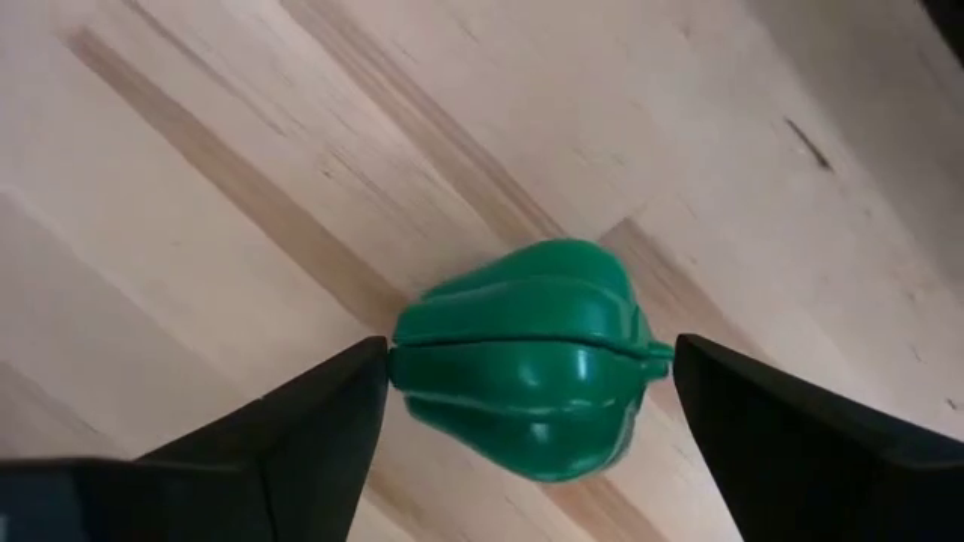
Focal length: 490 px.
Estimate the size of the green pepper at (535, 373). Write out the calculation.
Actual size ~ 4.8 cm
Opposite edges: (476, 269), (594, 474)
Size in the image = sqrt((594 - 476)**2 + (474 - 269)**2) = 237 px
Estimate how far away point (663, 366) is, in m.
0.101
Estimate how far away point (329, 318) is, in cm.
13.0
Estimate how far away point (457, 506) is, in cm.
14.8
